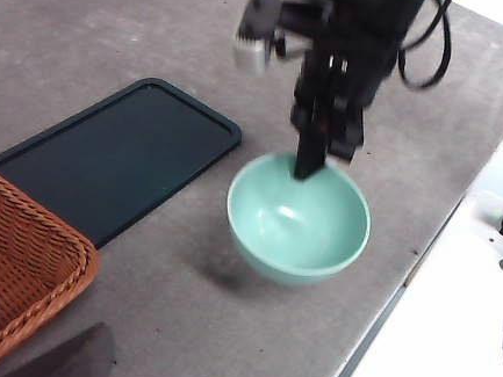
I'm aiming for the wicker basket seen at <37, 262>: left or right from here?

Easy: left.

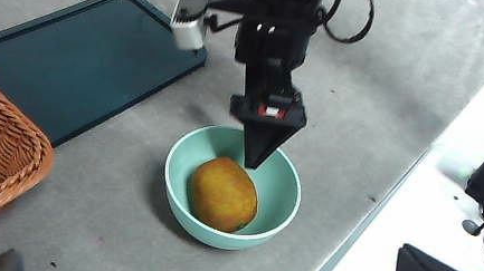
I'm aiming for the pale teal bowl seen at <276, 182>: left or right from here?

Easy: right.

